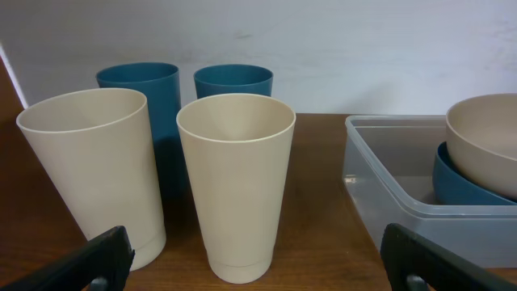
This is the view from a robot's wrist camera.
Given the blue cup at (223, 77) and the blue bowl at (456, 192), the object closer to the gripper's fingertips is the blue cup.
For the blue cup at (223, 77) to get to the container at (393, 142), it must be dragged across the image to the right.
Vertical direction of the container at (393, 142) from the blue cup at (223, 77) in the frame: down
